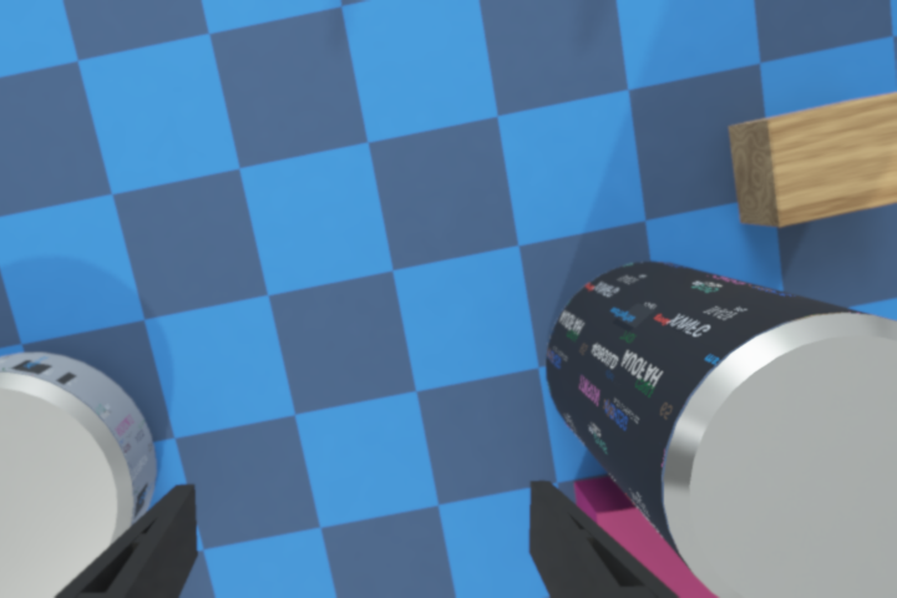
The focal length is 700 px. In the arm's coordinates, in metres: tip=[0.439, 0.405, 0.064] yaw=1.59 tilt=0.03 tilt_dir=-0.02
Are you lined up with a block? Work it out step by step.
Block: pixel (816, 162)
Spot straight below the gripper: (362, 381)
Error right in the picture ~ 0.147 m
Error up in the picture ~ 0.079 m
Picture right, in the arm's axes = (cos(yaw), sin(yaw)) = (cos(1.59), sin(1.59)) = (-0.019, 1.000)
Picture up, in the arm's axes = (-sin(yaw), cos(yaw)) = (-1.000, -0.019)
Move = error right * picture right + error up * picture up = 0.147 * (-0.019, 1.000) + 0.079 * (-1.000, -0.019) = (-0.082, 0.145) m
Target = tip + move = (0.439, 0.405) + (-0.082, 0.145) = (0.357, 0.550) m
Length of the move = sqrt((-0.082)**2 + 0.145**2) = 0.167 m
Lined up (within 0.02 m)? 0.167 >= 0.02, so no
